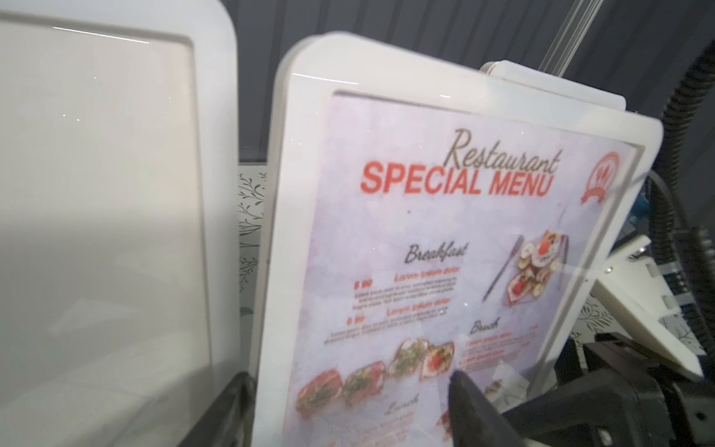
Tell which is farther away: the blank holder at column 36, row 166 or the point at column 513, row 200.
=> the point at column 513, row 200
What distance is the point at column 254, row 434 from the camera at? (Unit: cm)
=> 9.9 centimetres
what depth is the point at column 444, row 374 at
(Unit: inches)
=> 5.6 inches
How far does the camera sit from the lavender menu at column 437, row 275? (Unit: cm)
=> 11.5 centimetres
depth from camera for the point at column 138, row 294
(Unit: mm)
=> 79 millimetres
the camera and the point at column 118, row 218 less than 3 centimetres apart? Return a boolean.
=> false
